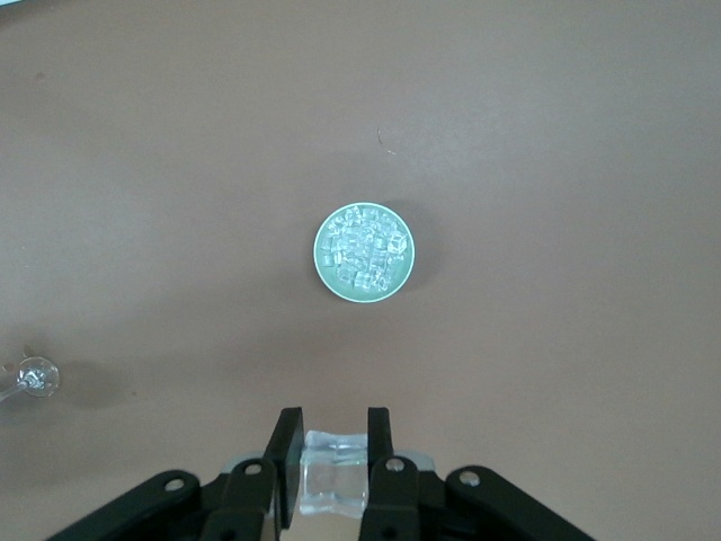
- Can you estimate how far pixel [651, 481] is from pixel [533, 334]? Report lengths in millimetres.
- Somewhere around 306 mm.
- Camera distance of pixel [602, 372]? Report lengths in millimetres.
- That's 641 mm.
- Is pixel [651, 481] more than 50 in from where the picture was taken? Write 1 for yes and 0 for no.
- 0
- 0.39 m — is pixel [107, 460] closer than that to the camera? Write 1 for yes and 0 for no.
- 0
